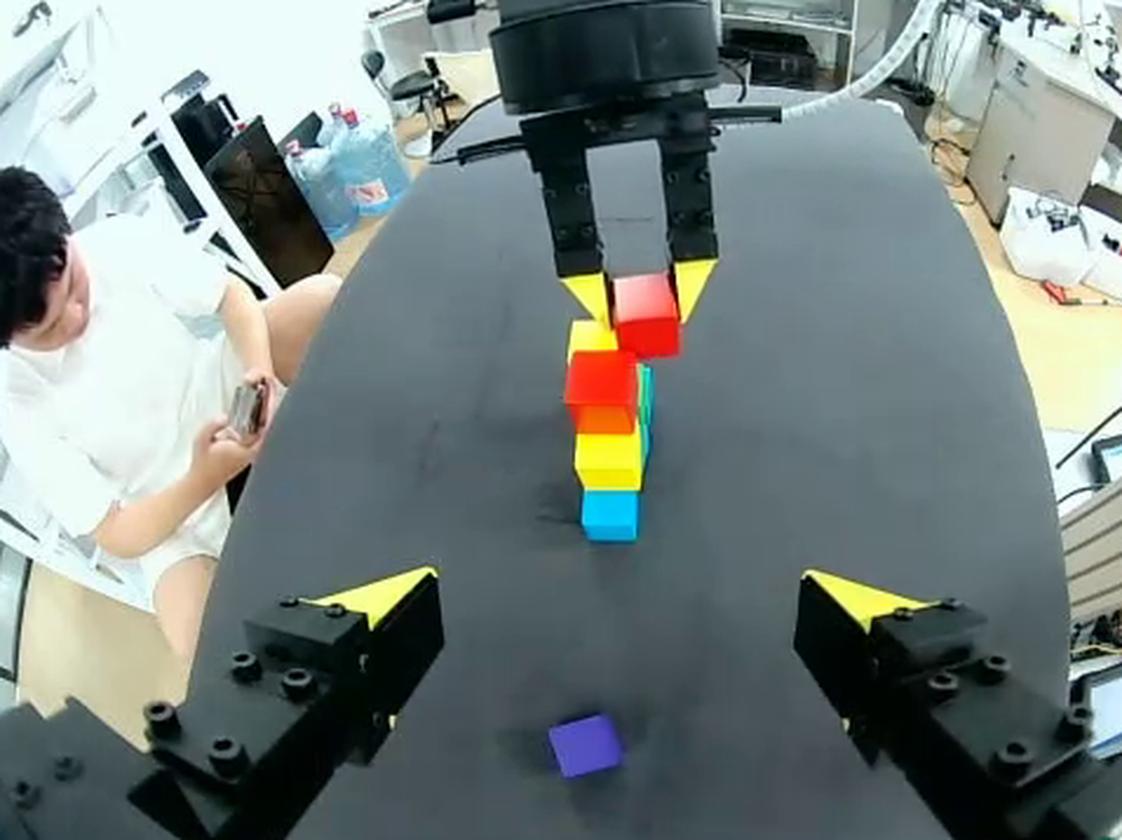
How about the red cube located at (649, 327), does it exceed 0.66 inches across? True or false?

true

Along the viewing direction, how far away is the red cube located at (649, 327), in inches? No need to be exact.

9 inches

